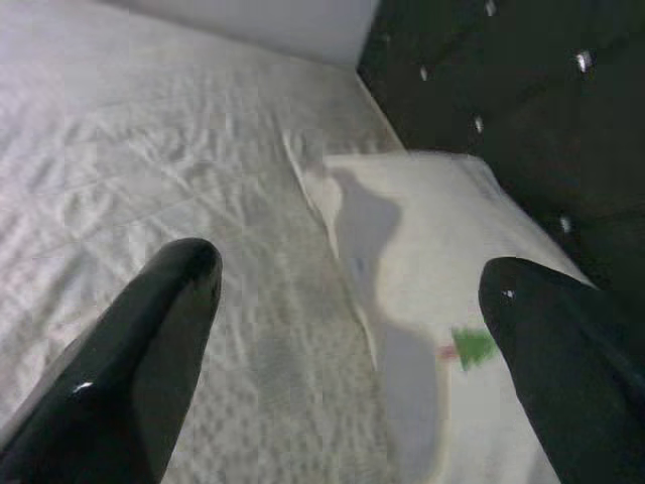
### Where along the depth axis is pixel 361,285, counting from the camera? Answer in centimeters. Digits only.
53.9

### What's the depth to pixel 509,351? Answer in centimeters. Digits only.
9.1

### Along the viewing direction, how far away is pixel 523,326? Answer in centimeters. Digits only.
8.5

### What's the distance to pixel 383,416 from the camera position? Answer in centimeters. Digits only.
47.3

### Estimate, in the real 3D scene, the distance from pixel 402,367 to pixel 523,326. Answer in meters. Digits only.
0.368

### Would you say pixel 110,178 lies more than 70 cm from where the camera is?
No

